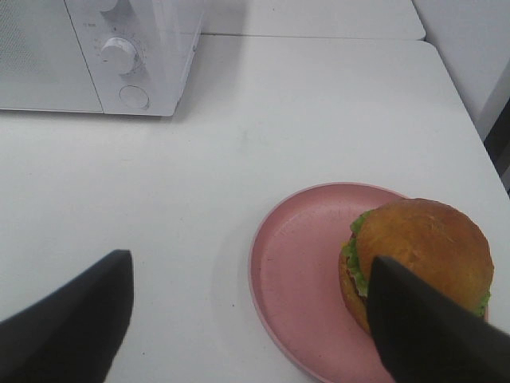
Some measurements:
Query: Is the separation between the burger near (x=422, y=239) and the tool tip below 11cm?
Result: Nope.
Query: I want to know the distance between the gripper fingertips and the pink plate near (x=303, y=263).
Result: Close to 27.3cm.
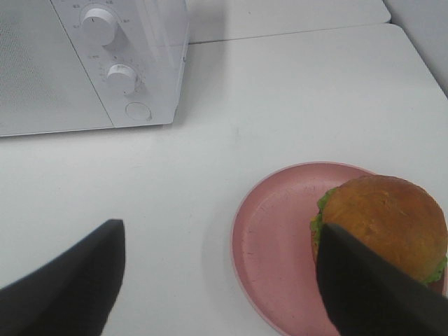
Query: Is the separation between the single burger near (x=381, y=213) and the tool tip below 35cm?
Result: Yep.
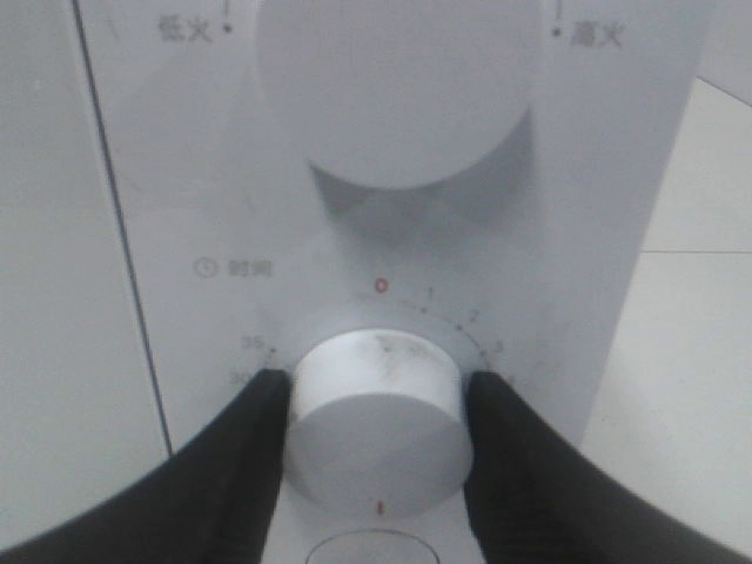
Query: Is the separation between the red zero near (x=380, y=287) and the tool tip below 6cm?
Result: Yep.
